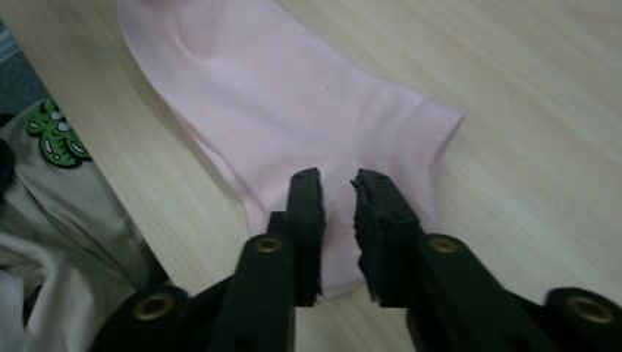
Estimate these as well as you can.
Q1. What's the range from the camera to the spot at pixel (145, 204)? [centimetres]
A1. about 16 centimeters

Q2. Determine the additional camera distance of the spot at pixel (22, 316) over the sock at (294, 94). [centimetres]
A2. about 3 centimeters

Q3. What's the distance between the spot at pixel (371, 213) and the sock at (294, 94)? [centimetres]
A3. about 9 centimeters

